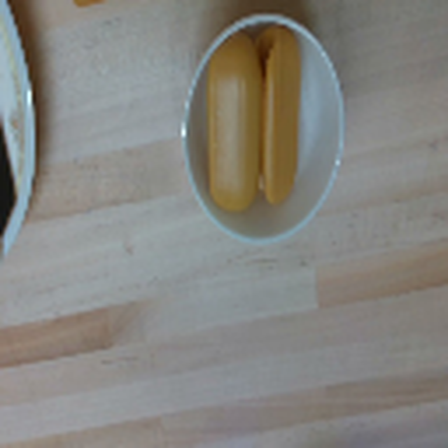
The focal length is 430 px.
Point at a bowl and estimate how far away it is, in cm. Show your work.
Position in the image: (320, 145)
Opposite edges: (183, 129), (341, 129)
Size in the image = 341 - 183 = 158 px
Actual size ~ 11.2 cm
Depth = focal length * actual size / size in the image = 430 * 11.2 / 158 = 30.5 cm
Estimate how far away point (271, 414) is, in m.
0.453
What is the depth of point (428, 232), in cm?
38.0
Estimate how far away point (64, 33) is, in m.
0.328
